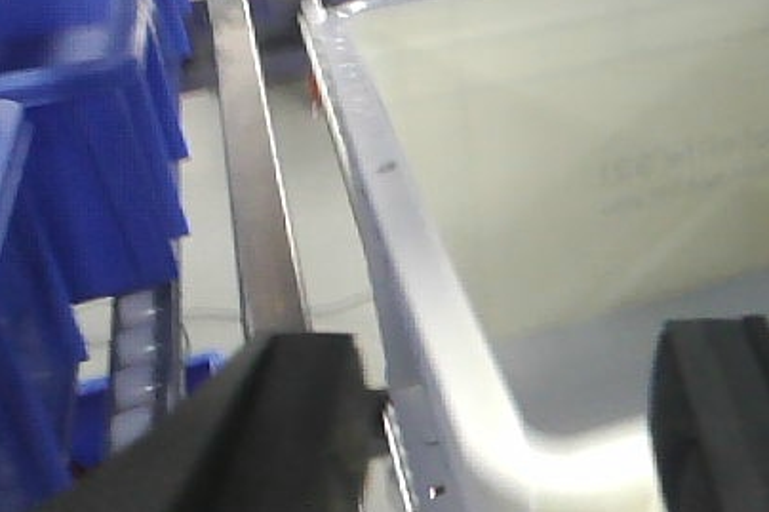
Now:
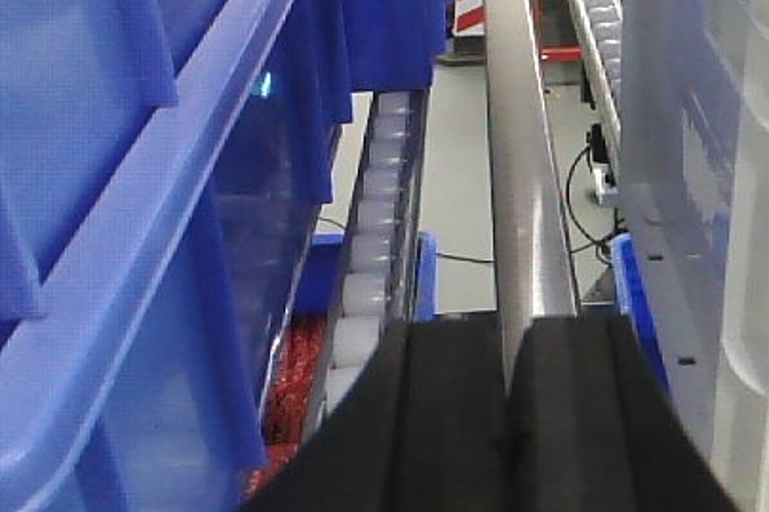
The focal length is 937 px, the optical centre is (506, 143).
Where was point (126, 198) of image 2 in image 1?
out of view
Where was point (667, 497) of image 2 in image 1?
on the gripper
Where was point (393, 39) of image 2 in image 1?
[124, 243]
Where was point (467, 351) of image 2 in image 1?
on the gripper
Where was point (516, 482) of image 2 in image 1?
on the gripper
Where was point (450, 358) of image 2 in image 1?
on the gripper
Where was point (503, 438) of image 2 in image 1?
on the gripper
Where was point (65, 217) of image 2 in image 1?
out of view
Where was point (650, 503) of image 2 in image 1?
on the gripper
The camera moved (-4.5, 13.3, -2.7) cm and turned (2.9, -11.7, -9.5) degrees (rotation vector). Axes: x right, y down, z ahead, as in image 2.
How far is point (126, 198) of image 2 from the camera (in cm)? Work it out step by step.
Match in image 1: out of view, so can't triangulate
Estimated depth ≈ 23.3 cm
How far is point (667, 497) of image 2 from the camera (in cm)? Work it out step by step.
Match in image 1: it moves with the camera, so can't triangulate
Estimated depth ≈ 8.0 cm
